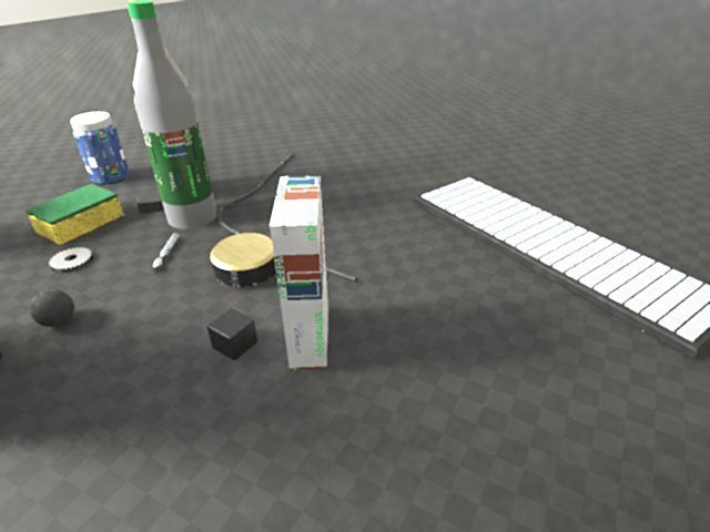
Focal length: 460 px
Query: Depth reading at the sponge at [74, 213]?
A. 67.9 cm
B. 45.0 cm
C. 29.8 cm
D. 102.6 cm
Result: A.
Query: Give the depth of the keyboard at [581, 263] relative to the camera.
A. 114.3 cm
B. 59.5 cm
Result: B.
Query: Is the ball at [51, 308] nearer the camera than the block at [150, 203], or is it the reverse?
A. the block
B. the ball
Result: B.
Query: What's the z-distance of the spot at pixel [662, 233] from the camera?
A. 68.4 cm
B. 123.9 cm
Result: A.
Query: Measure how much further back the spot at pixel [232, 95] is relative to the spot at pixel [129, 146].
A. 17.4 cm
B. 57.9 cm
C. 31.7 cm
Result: C.
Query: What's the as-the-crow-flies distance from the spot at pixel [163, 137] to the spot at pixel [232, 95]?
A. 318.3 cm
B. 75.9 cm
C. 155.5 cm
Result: B.
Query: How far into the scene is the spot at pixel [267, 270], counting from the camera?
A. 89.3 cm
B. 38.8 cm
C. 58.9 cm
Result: C.
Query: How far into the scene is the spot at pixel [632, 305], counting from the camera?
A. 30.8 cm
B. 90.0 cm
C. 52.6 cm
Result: C.
